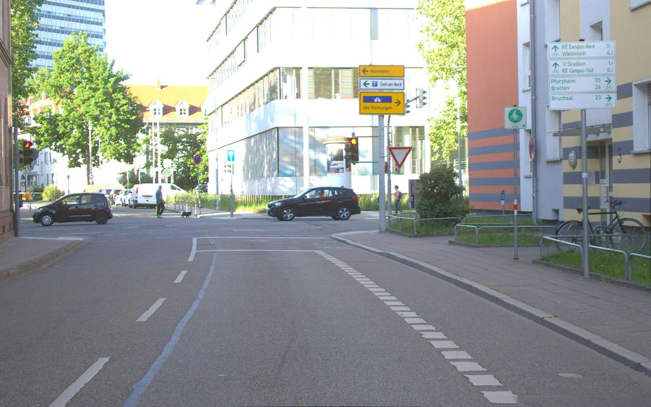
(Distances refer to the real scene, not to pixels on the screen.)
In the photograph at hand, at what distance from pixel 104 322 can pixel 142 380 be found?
14.9 ft

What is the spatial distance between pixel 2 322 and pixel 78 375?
16.5ft

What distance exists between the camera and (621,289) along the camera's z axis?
15691mm

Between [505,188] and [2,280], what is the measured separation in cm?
2305

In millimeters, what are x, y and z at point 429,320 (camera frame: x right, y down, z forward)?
(1209, 1377, 13293)

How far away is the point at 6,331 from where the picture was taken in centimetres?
1315

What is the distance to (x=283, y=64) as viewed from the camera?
7263 centimetres

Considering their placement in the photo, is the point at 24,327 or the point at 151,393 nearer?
the point at 151,393

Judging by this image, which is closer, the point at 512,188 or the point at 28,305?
the point at 28,305

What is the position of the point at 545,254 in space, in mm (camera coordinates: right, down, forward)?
(4418, 1082, 23137)

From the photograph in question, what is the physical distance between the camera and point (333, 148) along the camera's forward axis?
73506 mm

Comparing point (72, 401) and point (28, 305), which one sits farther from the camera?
point (28, 305)

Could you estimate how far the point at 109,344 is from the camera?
11.5 m

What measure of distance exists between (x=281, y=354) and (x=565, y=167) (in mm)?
18306

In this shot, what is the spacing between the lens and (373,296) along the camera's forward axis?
16.3 meters

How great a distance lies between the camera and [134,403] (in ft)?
27.1

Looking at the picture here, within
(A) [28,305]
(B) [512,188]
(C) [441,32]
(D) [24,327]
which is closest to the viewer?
(D) [24,327]

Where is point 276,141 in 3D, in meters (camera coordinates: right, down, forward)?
(-3.11, -3.86, 77.65)

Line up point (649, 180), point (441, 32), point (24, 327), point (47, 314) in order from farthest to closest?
point (441, 32)
point (649, 180)
point (47, 314)
point (24, 327)

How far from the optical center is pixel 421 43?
74.4 meters

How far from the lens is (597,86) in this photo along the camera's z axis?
56.4ft

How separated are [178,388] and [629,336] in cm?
477

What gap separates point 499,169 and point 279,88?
38.1 meters
